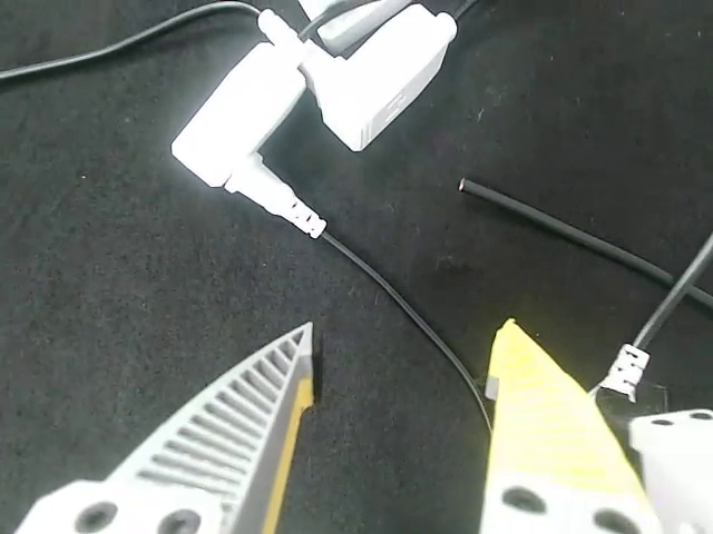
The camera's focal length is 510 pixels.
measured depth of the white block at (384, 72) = 17.1 centimeters.
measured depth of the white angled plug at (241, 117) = 16.6 centimeters.
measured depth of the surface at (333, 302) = 19.6 centimeters.
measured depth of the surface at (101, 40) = 19.5 centimeters.
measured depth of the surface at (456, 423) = 19.7 centimeters.
